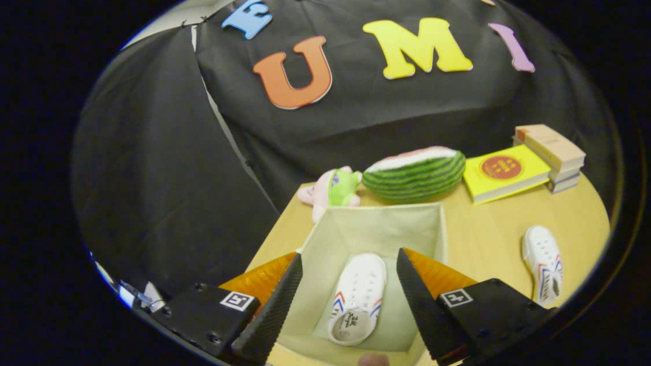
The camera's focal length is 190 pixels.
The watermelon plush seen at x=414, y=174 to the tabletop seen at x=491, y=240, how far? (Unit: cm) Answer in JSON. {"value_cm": 26.2}
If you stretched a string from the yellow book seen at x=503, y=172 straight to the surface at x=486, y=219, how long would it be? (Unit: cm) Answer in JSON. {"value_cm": 16.9}
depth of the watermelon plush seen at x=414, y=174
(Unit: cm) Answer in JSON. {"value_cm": 40.1}
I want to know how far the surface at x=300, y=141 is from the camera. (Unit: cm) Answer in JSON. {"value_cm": 72.5}
